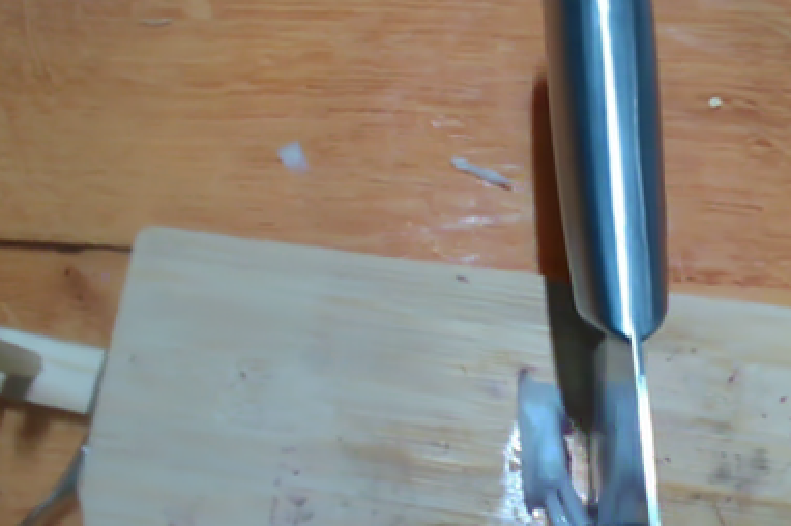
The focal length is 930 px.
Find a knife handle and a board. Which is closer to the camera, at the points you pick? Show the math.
Knife handle: at (607, 162), depth ≈ 18.4 cm
Board: at (305, 489), depth ≈ 26.0 cm
Depths: 18.4 < 26.0
Answer: knife handle
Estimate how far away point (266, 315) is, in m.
0.27
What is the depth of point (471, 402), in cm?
26.2
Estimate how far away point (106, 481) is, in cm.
26.3
